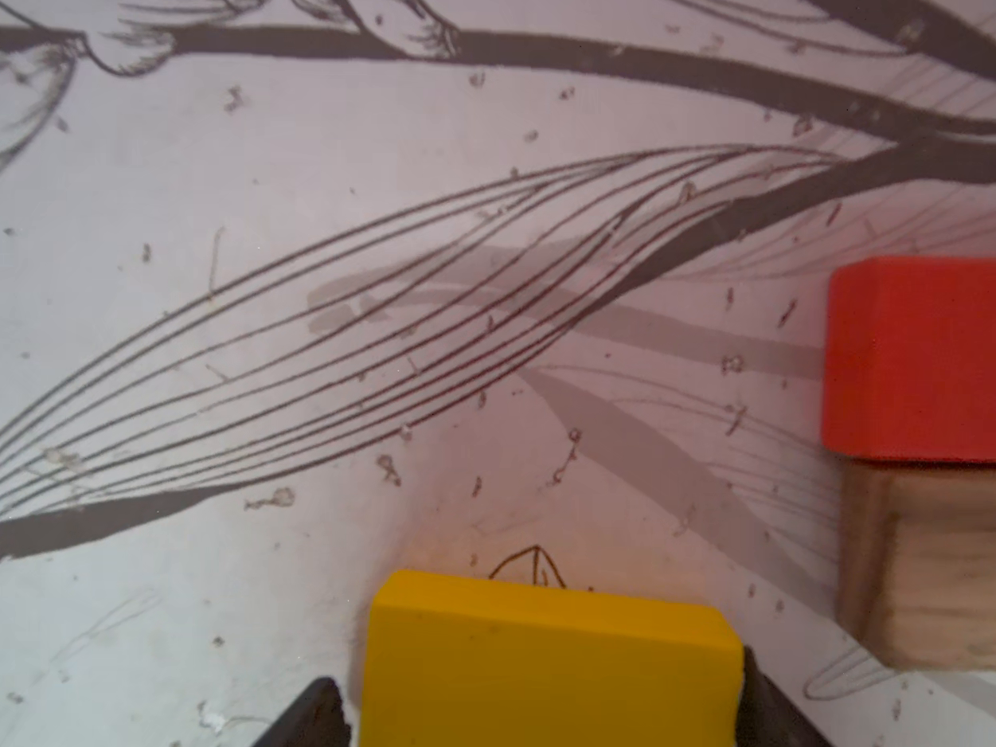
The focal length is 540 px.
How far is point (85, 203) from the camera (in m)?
0.099
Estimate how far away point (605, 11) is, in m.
0.095
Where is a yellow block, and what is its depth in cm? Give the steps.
Location: (542, 697)
Edges: (364, 674), (734, 721)
Apparent span = √((734 − 364)² + (721 − 674)²) = 373 px
Real span ≈ 6.0 cm
Distance = focal length × real span ÷ apparent span = 540 × 6.0 ÷ 373 = 8.7 cm
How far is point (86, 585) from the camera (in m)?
0.103
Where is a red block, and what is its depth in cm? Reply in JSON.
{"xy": [988, 358], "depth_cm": 8.2}
